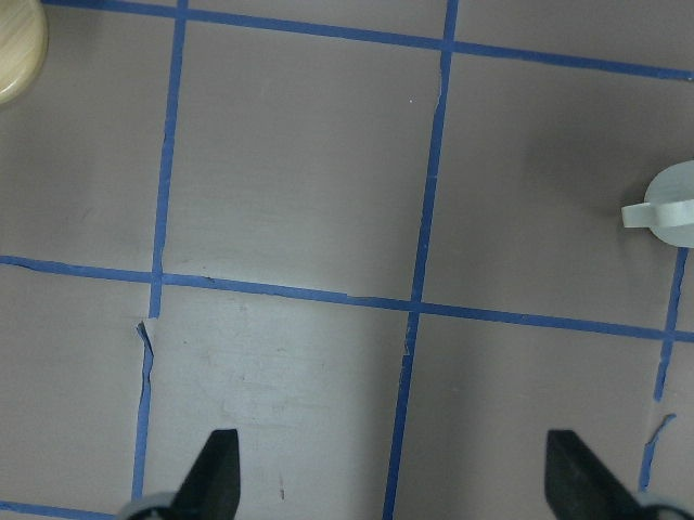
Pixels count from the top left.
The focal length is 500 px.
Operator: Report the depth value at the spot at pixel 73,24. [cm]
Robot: 45 centimetres
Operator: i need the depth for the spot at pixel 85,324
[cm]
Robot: 47 centimetres
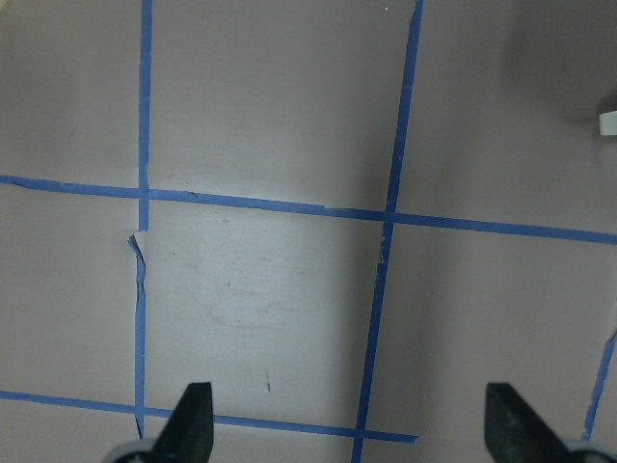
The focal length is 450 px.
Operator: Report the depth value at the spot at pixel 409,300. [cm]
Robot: 45 centimetres
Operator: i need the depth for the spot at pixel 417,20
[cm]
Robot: 40 centimetres
